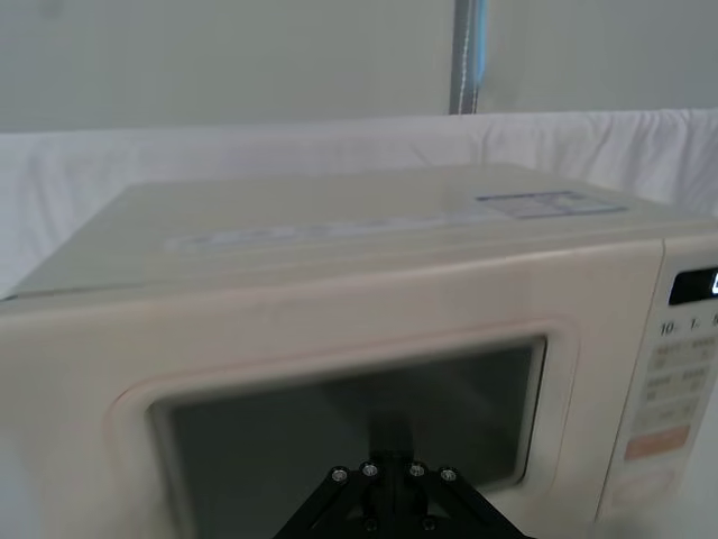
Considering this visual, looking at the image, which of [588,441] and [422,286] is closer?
[422,286]

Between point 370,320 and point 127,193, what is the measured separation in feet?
0.984

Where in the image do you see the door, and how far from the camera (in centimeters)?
[337, 326], 21.5 centimeters

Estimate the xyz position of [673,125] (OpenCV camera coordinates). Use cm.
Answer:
(47.0, -21.9, 66.4)

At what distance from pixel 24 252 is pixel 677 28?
1151mm

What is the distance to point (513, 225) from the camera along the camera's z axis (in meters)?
0.285

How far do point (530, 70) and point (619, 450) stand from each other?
722mm

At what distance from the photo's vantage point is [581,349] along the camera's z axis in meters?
0.270

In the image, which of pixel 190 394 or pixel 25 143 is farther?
pixel 25 143

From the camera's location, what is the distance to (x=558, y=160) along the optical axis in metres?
0.631

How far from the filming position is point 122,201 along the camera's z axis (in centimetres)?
36.9

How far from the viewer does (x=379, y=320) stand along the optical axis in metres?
0.221

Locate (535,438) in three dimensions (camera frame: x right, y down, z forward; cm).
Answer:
(11.6, 11.3, 29.6)

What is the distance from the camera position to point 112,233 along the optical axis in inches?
11.00

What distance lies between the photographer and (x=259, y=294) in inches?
7.93

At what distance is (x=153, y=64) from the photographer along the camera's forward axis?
2.247ft

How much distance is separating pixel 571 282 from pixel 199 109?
666 millimetres

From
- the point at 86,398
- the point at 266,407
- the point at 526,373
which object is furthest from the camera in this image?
the point at 526,373
